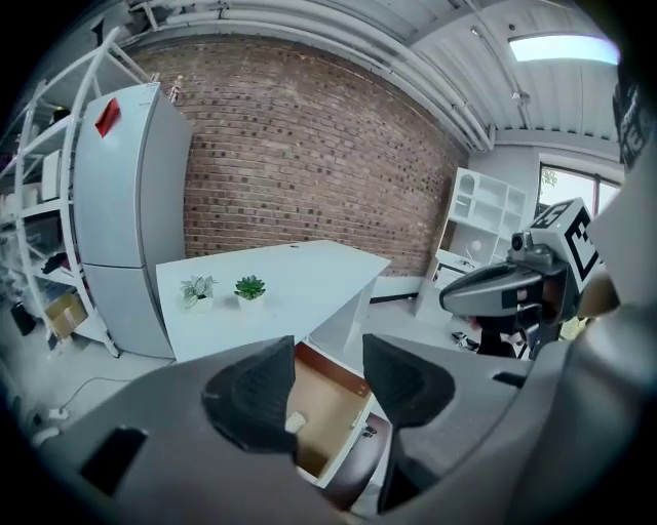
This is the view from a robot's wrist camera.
Input: what depth is the open drawer near (326, 401) at
A. 2.2 feet
B. 1.2 feet
C. 0.7 feet
D. 0.4 feet
Output: B
Input: Let me know the depth of the spot at pixel (357, 339).
A. 2.7 feet
B. 4.2 feet
Output: B
Input: Which is nearer in depth, the spot at pixel (322, 265) or the spot at pixel (246, 172)?
A. the spot at pixel (322, 265)
B. the spot at pixel (246, 172)
Output: A
Input: Please verify whether the lens is less than 10 feet from the spot at pixel (448, 321).
A. Yes
B. No
Output: A
Input: Where along the depth axis is the spot at pixel (447, 314), counting from the camera?
A. 5.2 feet
B. 2.7 feet
C. 1.4 feet
Output: A
